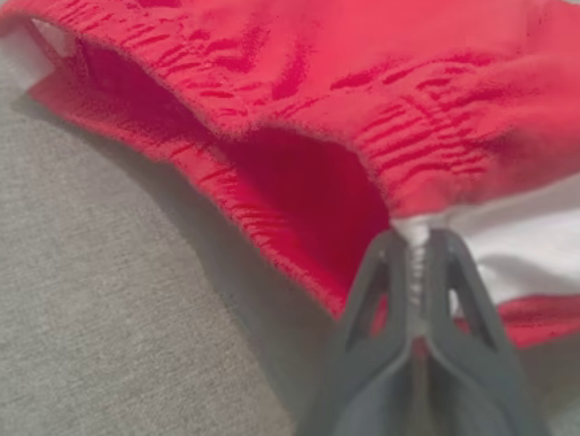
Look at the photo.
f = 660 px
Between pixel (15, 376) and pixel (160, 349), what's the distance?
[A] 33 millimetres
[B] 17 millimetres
A
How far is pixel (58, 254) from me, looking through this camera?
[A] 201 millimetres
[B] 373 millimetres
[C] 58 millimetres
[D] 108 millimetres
A
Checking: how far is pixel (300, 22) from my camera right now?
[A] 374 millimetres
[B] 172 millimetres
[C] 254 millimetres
C
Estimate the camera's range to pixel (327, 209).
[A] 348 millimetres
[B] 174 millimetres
B
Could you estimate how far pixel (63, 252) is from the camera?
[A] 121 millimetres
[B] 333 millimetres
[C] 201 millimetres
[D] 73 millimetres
C
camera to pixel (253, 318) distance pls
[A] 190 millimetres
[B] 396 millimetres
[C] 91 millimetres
A
